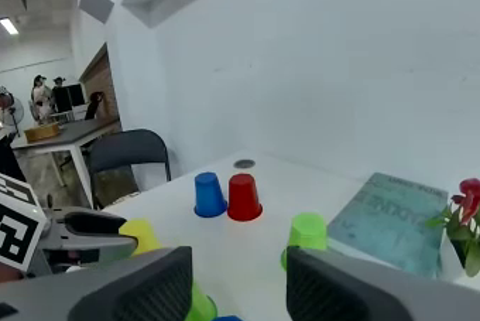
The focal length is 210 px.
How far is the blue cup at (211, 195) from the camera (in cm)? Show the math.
True size ≈ 9.1 cm
Edges: (211, 173), (211, 217)
Size in the image = 217 - 173 = 44 px
Depth = focal length * true size / size in the image = 210 * 9.1 / 44 = 43.4 cm
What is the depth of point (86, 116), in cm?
275.0
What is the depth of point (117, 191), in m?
2.14
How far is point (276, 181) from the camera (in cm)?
53.5
